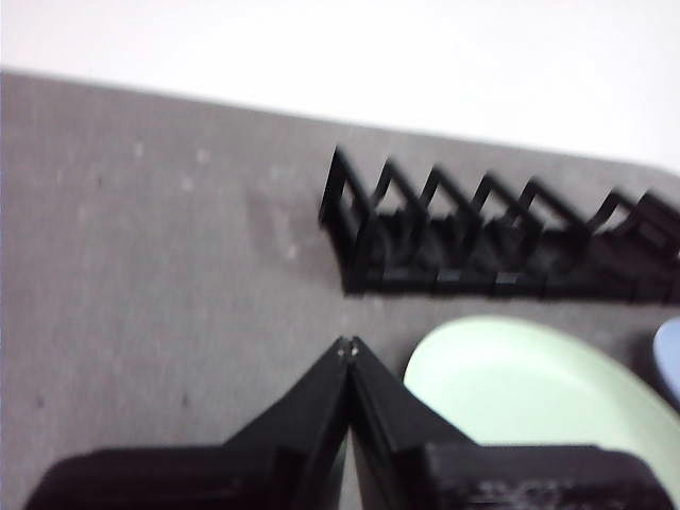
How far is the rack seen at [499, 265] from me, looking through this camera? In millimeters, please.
442 mm.
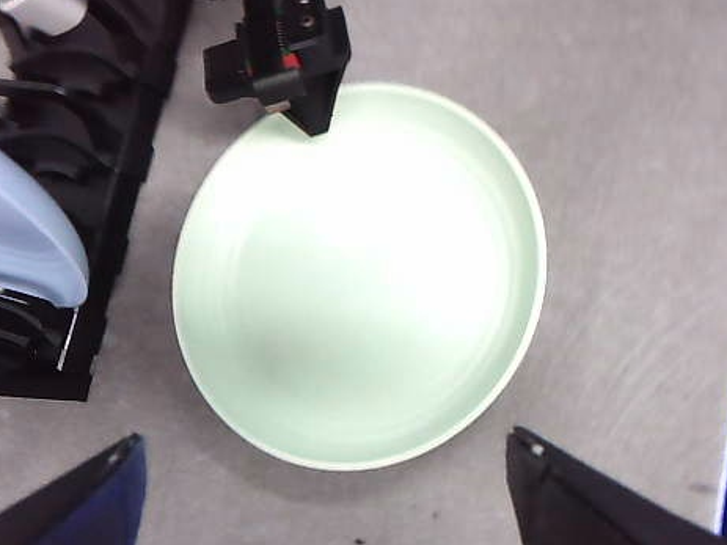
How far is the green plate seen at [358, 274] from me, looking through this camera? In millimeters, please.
385 mm.
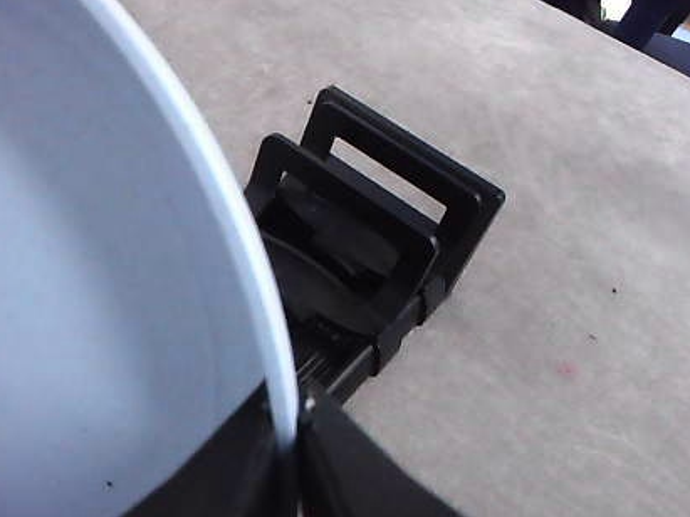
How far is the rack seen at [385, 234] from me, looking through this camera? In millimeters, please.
386 mm.
